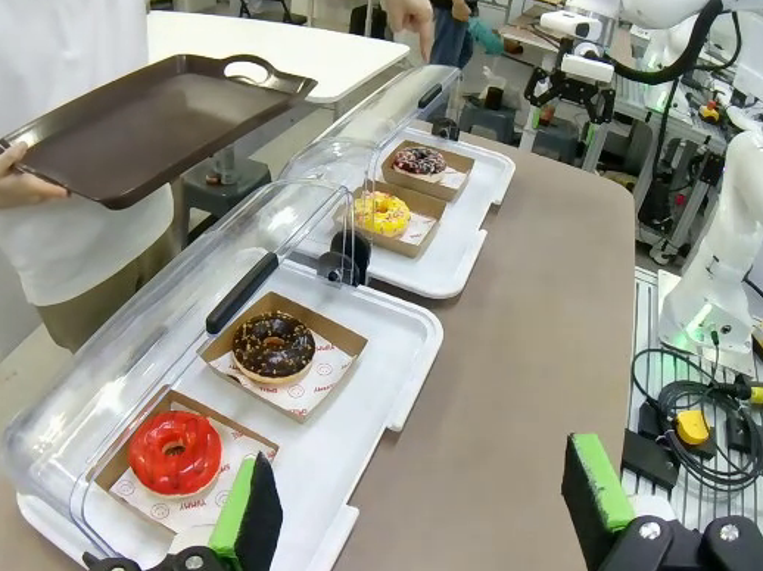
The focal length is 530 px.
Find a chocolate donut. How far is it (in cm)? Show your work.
Pixel: (274, 348)
Edges: (231, 348), (314, 348)
Span in the image = 314 - 231 = 83 px
Real span ≈ 9.1 cm
Depth = focal length * real span / span in the image = 530 * 9.1 / 83 = 58.1 cm
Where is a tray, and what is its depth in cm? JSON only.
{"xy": [323, 455], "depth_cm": 51.8}
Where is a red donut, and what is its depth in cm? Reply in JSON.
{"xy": [176, 446], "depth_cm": 47.3}
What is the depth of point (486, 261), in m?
0.784
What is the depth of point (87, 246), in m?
0.716
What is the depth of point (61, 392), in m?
0.353
